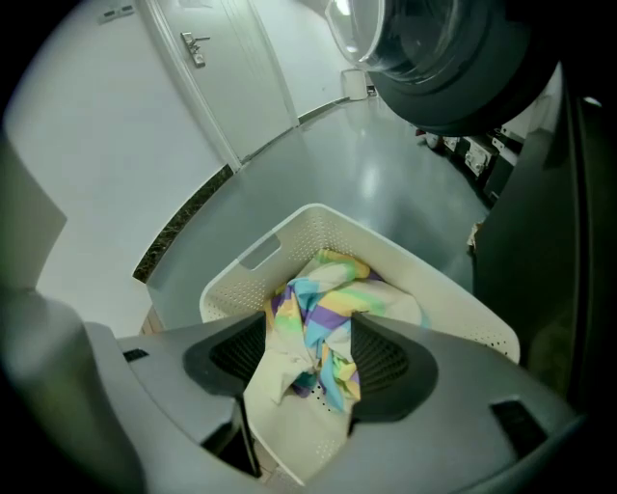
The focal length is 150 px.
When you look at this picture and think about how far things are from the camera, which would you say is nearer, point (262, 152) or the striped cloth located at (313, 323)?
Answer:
Looking at point (262, 152) and the striped cloth located at (313, 323), what sits nearer the lens is the striped cloth located at (313, 323).
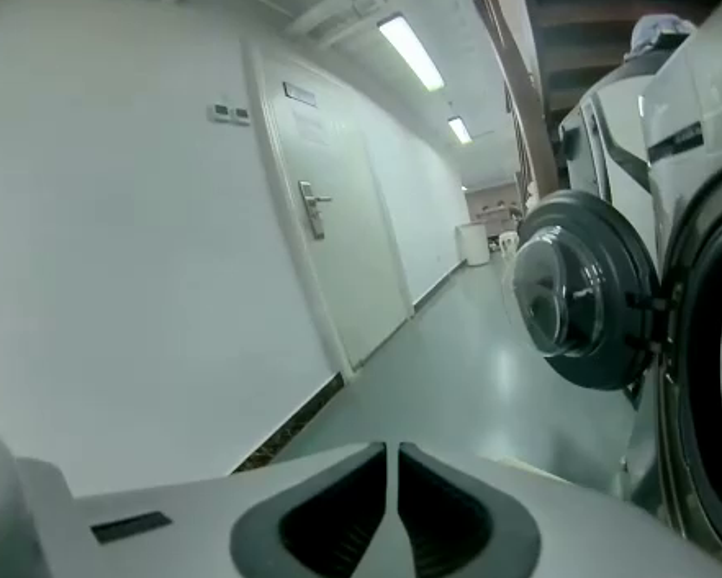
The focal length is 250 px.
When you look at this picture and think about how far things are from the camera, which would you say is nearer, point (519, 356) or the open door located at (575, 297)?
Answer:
Looking at point (519, 356) and the open door located at (575, 297), what sits nearer the lens is the open door located at (575, 297).
